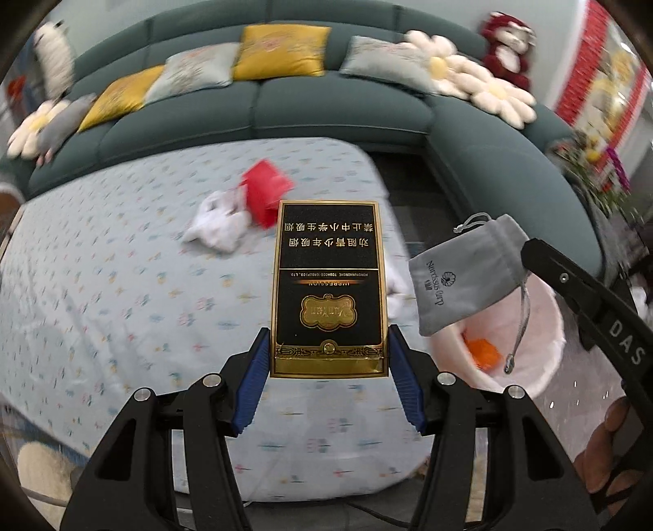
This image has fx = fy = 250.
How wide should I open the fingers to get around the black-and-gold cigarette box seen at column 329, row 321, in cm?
About 5.3cm across.
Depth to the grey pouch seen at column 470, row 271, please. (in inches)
6.2in.
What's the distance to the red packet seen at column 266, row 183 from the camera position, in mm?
Close to 326mm.
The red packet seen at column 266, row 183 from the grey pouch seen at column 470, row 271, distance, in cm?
Best guess: 27.7cm.
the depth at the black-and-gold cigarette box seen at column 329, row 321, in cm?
Somewhere near 11.3cm.
